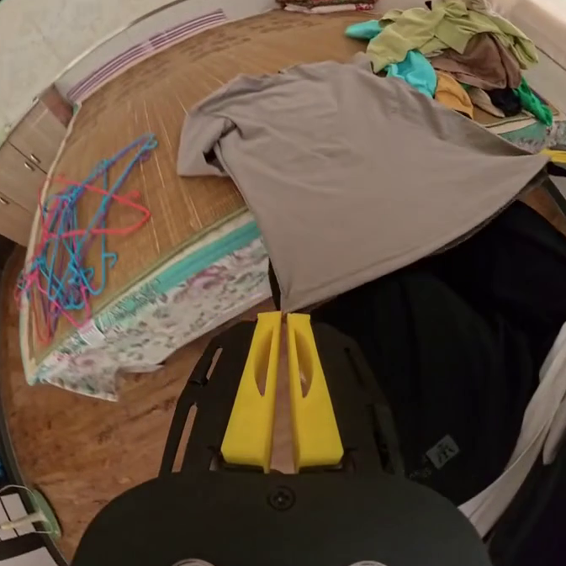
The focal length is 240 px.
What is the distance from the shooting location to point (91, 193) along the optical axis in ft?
1.60

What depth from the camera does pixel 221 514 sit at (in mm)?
36

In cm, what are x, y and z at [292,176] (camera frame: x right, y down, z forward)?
(1.3, -15.6, 32.8)

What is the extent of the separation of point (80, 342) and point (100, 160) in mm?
560

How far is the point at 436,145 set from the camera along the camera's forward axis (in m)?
0.32

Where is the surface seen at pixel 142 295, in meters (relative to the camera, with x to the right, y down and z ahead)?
(-0.234, 0.016, 0.354)

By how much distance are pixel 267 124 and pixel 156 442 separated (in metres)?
1.14

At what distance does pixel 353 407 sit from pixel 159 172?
54.0 cm

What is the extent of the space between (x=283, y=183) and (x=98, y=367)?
1.941 ft

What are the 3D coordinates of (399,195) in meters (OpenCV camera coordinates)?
(0.149, -0.117, 0.276)

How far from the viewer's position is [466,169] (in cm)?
27.2

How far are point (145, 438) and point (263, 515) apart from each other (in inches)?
43.81

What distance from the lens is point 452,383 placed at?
14.8cm

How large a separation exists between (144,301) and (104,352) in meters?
0.20

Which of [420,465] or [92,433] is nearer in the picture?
[420,465]

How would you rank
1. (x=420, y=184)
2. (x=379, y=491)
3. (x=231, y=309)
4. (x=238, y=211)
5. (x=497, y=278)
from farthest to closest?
(x=231, y=309) → (x=238, y=211) → (x=420, y=184) → (x=497, y=278) → (x=379, y=491)

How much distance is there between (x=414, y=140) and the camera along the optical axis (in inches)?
12.98

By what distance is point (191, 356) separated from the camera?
33.85 inches

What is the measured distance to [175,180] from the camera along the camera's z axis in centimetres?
41.2

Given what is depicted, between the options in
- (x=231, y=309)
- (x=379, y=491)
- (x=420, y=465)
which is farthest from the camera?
(x=231, y=309)

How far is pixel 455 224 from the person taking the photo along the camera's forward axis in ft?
0.76

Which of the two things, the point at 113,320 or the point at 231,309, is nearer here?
the point at 113,320

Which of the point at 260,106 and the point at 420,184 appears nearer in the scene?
the point at 420,184
